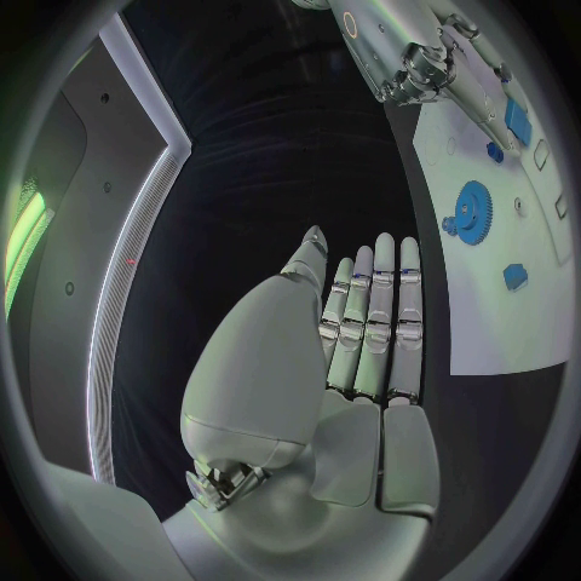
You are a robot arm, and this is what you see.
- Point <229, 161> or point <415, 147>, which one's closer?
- Point <415, 147> is the nearer one.
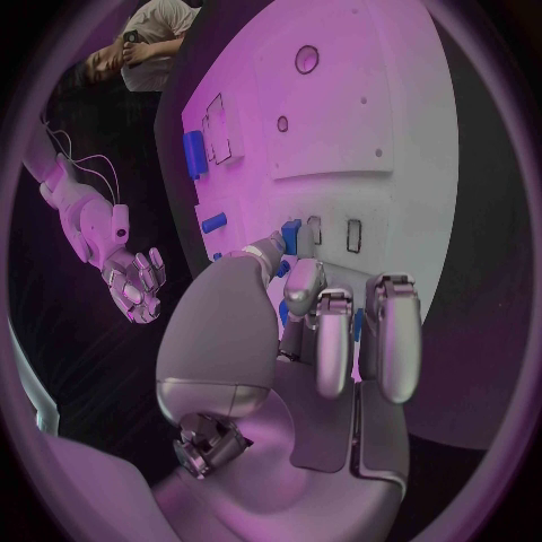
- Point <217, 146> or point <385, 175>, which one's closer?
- Point <385, 175> is the nearer one.
